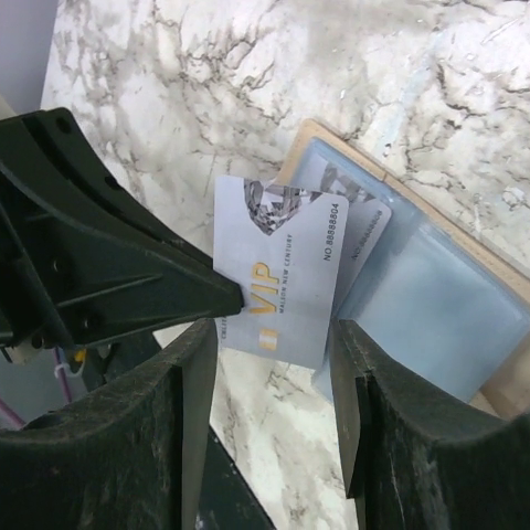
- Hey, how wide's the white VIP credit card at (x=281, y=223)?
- About 53 mm.
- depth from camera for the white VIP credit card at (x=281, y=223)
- The camera is 191 mm from the white VIP credit card at (x=281, y=223).
